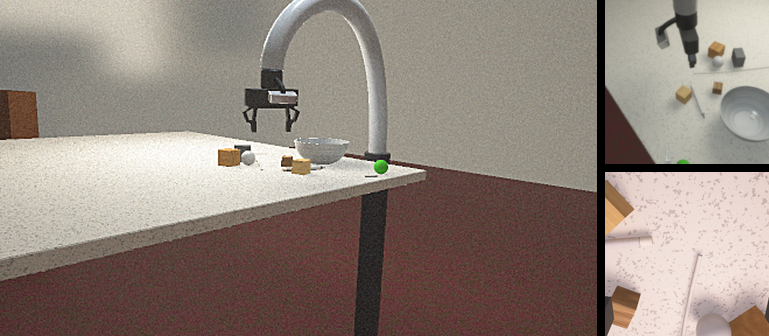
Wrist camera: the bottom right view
Q1. Tell me the distance between the camera and the ball at 713,332.
A. 21.1 centimeters B. 77.7 centimeters C. 40.5 centimeters D. 149.1 centimeters
A1. A. 21.1 centimeters

Q2. Tell me how far into the scene the cube at 624,306 sits, measured from the camera.
A. 19.8 centimeters B. 34.9 centimeters
A2. A. 19.8 centimeters

Q3. What's the range from the camera to pixel 704,229?
A. 35.5 centimeters B. 19.8 centimeters C. 11.0 centimeters D. 63.7 centimeters
A3. B. 19.8 centimeters

Q4. I want to know how far pixel 664,289 is from the camera.
A. 22.8 centimeters B. 7.9 centimeters C. 13.4 centimeters D. 4.7 centimeters
A4. A. 22.8 centimeters

Q5. Tell me if pixel 679,234 is nearer to the camera than 10 centimeters.
A. No B. Yes
A5. A. No

Q6. Is the camera more than 9 centimeters away from pixel 611,292?
A. No B. Yes
A6. B. Yes

Q7. Work out how far pixel 651,210 is from the camera's viewpoint.
A. 18.6 centimeters B. 8.8 centimeters C. 4.2 centimeters
A7. A. 18.6 centimeters

